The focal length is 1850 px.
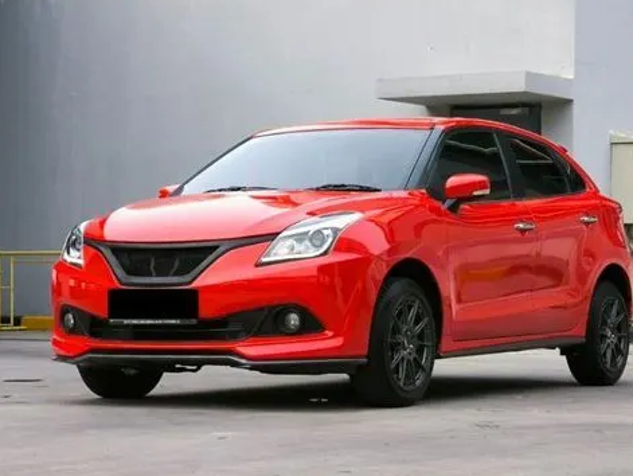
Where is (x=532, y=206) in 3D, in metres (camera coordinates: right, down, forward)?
(1.28, -0.19, 10.96)

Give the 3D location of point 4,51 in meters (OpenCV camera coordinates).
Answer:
(-4.15, -2.48, 24.76)

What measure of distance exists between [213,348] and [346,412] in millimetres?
738

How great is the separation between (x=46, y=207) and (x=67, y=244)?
14380mm

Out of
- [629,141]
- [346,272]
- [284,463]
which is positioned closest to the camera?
[284,463]

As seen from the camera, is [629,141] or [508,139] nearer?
[508,139]

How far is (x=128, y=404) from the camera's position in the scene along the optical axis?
9.81 meters

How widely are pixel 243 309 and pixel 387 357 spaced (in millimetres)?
799

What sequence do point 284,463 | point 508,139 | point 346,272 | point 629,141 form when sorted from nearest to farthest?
point 284,463 → point 346,272 → point 508,139 → point 629,141

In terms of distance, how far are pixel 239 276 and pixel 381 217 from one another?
0.84 m

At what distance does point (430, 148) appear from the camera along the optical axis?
10418 mm

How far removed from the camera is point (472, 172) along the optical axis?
35.0 ft

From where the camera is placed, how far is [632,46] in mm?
22944

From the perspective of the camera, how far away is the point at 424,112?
22.1 meters

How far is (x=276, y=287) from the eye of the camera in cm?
919

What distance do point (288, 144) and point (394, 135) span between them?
66 centimetres

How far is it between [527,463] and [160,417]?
2501 mm

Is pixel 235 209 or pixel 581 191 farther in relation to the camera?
pixel 581 191

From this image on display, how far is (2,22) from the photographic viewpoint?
24.8 metres

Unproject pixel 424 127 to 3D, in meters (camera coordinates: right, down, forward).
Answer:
(0.62, -0.64, 10.64)

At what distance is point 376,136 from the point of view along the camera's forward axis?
1059 centimetres

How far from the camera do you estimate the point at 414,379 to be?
9684 millimetres

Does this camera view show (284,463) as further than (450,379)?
No
